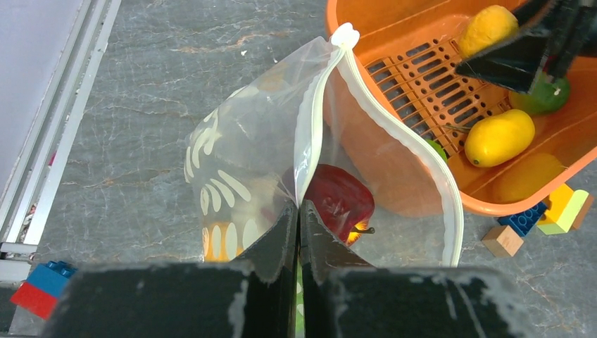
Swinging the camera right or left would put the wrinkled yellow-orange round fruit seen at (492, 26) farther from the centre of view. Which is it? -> left
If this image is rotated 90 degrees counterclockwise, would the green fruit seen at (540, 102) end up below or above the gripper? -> above
